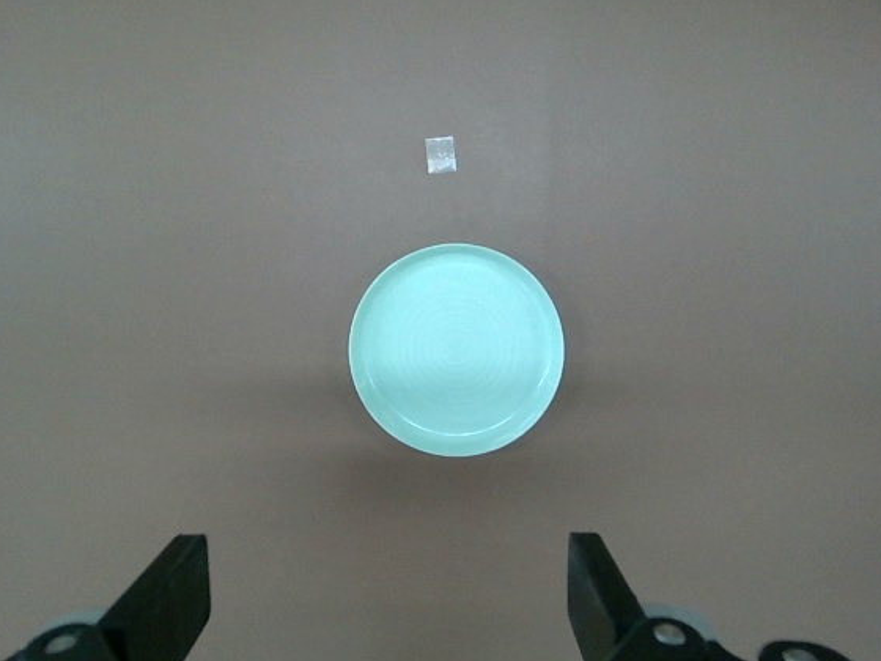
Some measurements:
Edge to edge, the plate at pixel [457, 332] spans 18.4 cm.
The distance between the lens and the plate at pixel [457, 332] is 53.3 cm.
